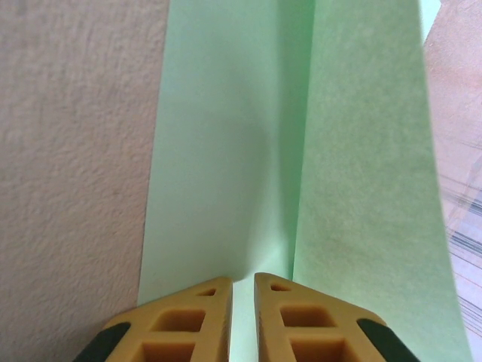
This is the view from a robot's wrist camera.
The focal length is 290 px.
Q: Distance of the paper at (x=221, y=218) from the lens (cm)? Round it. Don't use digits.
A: eight centimetres
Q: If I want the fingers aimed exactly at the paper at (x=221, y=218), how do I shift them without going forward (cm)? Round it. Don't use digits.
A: left: one centimetre, up: three centimetres
